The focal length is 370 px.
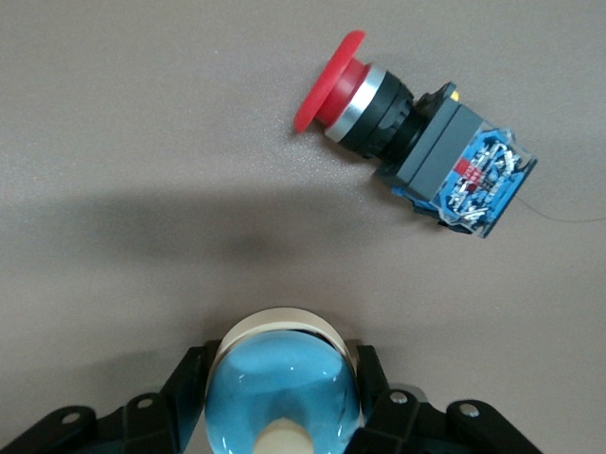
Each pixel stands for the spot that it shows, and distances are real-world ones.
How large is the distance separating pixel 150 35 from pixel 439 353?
0.568 feet

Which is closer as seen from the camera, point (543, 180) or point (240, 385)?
point (240, 385)

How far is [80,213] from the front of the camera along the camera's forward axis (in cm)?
14.3

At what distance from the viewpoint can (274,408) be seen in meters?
0.123

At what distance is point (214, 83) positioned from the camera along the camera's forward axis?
14.0 cm

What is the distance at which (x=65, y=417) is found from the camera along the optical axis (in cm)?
10.2

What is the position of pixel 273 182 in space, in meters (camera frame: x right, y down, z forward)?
(-0.013, -0.018, 0.145)

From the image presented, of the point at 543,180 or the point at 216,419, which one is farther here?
the point at 543,180

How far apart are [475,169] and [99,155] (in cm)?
13.8

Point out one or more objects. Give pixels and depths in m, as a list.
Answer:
- blue bell (282, 392): 0.124 m
- red push button (379, 118): 0.116 m

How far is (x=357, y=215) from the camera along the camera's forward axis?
14.9 centimetres

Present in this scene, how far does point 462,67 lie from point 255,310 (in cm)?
12.8

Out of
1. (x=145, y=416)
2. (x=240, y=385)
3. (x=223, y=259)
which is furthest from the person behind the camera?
(x=223, y=259)

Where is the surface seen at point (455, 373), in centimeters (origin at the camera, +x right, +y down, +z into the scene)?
(6.6, 6.3, 15.9)

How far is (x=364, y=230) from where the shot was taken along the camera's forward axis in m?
0.149

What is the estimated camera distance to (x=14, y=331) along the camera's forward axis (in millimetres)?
148

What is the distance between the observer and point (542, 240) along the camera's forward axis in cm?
15.4

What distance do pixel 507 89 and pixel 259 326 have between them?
0.136 metres
